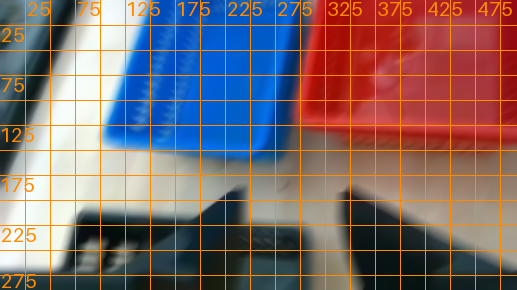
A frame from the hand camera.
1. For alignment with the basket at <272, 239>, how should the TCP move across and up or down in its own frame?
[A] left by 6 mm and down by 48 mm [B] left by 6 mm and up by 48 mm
[A] left by 6 mm and down by 48 mm
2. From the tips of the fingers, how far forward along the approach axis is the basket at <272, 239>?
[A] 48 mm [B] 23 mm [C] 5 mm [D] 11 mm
[A] 48 mm
